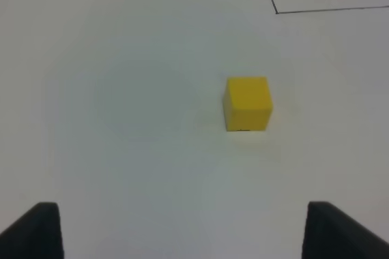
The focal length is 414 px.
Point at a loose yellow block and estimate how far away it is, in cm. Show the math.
Position in the image: (248, 103)
Edges: (247, 77), (248, 130)
Size in the image = √((248 - 247)² + (130 - 77)²) = 53 px
Actual size ≈ 5.2 cm
Distance from the camera = focal length · actual size / size in the image = 414 · 5.2 / 53 = 40.6 cm
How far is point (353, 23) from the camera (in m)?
0.502
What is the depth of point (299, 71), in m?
0.457
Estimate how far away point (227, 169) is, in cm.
38.6
